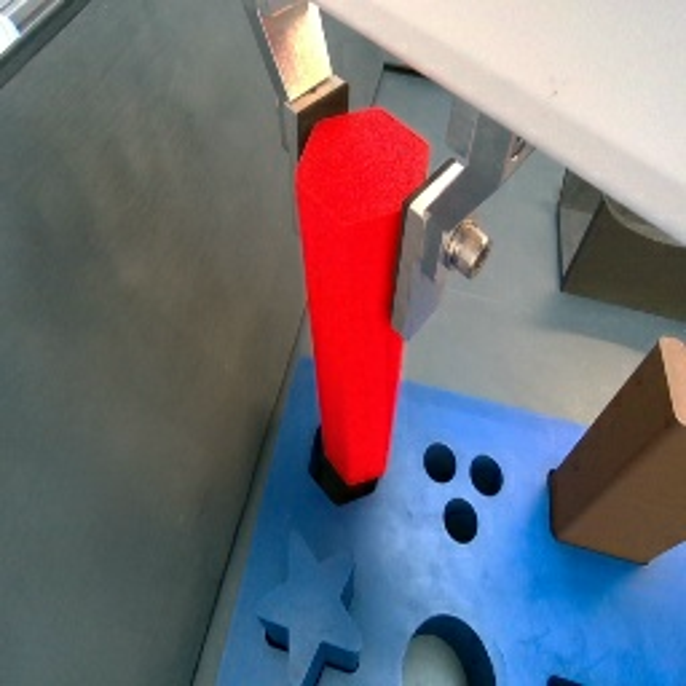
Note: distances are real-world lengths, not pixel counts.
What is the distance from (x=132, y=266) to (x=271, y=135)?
0.514ft

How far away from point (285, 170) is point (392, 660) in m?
0.282

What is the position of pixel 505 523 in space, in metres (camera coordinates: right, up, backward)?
(0.092, -0.072, -0.226)

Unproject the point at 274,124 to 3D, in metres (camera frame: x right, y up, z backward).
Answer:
(-0.051, 0.140, -0.353)

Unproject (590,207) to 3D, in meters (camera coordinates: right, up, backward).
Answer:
(0.242, 0.098, -0.393)

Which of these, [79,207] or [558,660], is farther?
[79,207]

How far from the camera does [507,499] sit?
23.2 centimetres

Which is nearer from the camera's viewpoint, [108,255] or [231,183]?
[108,255]

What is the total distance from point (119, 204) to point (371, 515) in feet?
0.650

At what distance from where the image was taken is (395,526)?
8.91 inches

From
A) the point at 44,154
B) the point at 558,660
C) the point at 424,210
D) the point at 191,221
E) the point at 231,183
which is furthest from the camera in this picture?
the point at 231,183

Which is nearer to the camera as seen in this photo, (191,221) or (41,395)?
(41,395)

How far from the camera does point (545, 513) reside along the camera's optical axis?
0.749ft

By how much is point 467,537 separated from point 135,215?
0.245 m

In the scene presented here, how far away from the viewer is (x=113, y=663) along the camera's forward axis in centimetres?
20.7

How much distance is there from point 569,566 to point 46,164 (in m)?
0.318

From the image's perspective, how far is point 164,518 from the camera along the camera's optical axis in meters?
0.236

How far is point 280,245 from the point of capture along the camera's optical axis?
33.7 cm

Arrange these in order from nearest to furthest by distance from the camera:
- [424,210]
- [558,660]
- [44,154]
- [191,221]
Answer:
[424,210] < [558,660] < [44,154] < [191,221]

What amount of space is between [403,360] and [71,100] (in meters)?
0.252

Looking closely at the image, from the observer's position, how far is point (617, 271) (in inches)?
13.17

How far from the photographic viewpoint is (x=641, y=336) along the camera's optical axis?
1.117 feet

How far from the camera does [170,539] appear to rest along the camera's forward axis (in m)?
0.236
